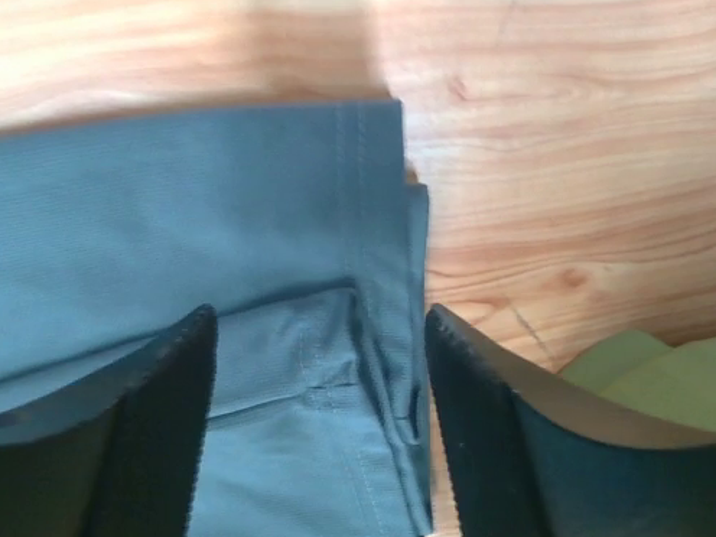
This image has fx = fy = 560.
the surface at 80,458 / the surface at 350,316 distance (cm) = 13.0
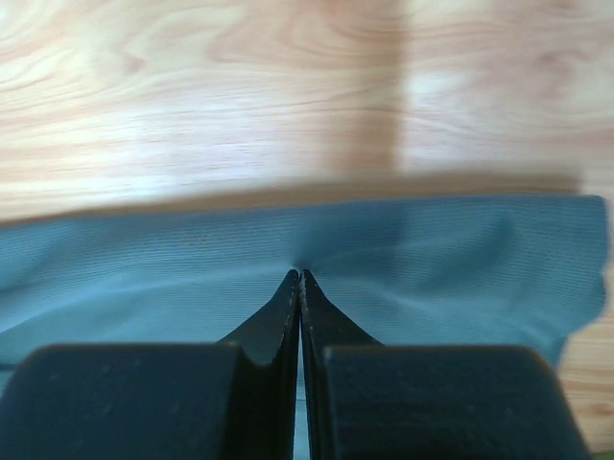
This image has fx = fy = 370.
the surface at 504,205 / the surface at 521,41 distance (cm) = 4.8
